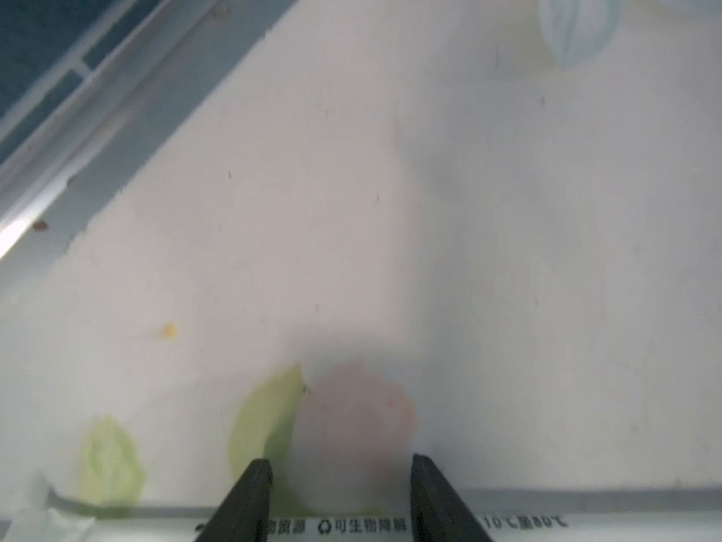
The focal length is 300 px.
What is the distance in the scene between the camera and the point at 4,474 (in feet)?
0.281

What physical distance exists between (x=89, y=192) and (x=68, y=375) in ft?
0.190

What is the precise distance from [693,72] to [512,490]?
0.150 meters

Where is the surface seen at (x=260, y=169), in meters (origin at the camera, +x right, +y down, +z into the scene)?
(-0.035, -0.033, 0.105)

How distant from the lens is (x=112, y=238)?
98 millimetres

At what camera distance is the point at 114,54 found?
0.107 m

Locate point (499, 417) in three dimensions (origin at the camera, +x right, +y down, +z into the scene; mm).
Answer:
(44, 45, 99)

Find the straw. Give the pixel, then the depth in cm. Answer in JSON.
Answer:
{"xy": [573, 521], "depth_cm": 9.6}

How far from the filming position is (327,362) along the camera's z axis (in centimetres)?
9.8

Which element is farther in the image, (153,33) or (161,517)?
(153,33)

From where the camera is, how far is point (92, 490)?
87mm

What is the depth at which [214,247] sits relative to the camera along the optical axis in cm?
10.0

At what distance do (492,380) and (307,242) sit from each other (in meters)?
0.075

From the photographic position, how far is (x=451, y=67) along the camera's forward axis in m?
0.115

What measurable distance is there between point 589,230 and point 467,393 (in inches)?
2.64

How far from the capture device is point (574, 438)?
100mm
